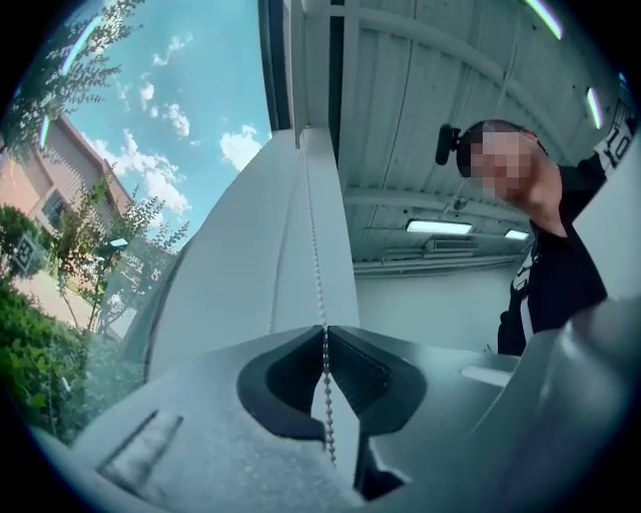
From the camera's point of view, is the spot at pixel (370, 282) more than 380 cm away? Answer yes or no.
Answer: no
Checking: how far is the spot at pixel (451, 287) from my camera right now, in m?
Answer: about 2.495 m
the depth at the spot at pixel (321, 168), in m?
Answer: about 0.469 m
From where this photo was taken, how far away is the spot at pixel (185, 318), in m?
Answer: about 0.186 m
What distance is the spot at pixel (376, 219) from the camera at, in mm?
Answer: about 2055 mm
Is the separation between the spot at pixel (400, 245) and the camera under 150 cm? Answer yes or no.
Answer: no
